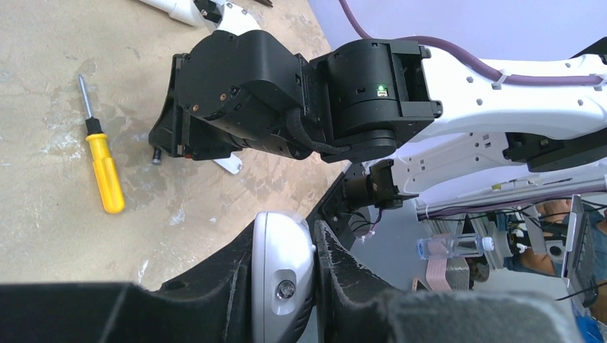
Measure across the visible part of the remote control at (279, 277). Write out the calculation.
Physical span ≈ 1.8 cm
Edges: (251, 277), (313, 277)
Apparent span = 313 - 251 = 62 px
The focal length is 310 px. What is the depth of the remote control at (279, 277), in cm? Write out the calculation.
Distance = focal length * physical span / apparent span = 310 * 1.8 / 62 = 9.0 cm
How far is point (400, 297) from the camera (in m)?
0.033
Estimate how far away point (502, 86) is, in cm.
23.8
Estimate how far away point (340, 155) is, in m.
0.231
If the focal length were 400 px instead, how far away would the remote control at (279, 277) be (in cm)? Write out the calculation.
Distance = focal length * physical span / apparent span = 400 * 1.8 / 62 = 11.6 cm
